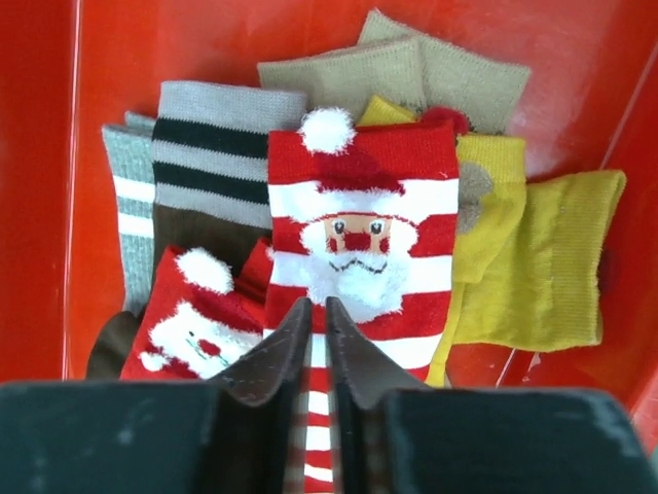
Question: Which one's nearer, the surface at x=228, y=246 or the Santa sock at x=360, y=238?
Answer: the Santa sock at x=360, y=238

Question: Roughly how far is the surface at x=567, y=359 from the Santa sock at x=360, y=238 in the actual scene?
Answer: 10.0 cm

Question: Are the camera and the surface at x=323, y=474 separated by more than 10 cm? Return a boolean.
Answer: true

